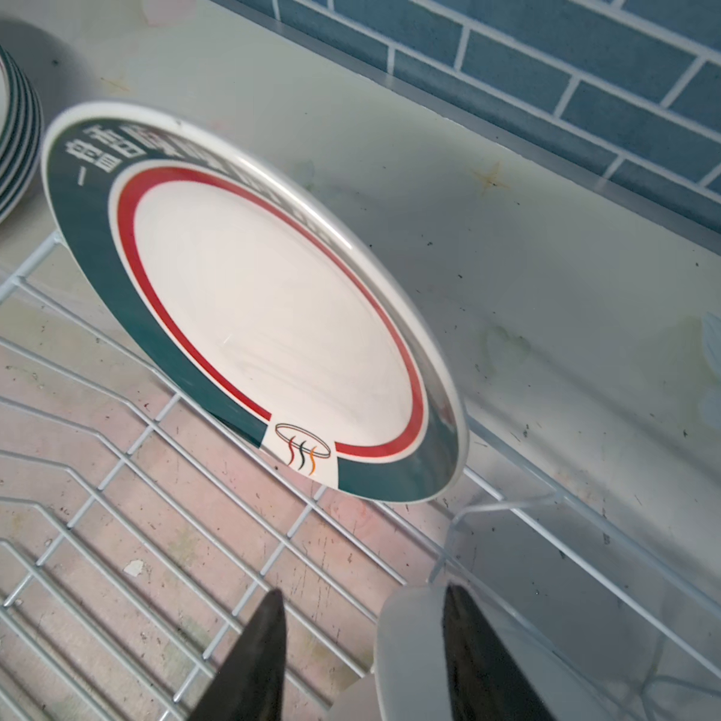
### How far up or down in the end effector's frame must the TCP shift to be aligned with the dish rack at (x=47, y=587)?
Move the gripper 14.1 cm down.

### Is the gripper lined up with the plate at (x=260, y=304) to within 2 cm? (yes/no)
No.

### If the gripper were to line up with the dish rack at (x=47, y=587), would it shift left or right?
Hmm, left.

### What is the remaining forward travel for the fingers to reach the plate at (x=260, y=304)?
10.4 cm more.

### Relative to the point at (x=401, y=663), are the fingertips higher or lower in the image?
In the image, the fingertips appear higher than the point at (x=401, y=663).

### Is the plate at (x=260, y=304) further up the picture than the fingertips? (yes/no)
Yes.

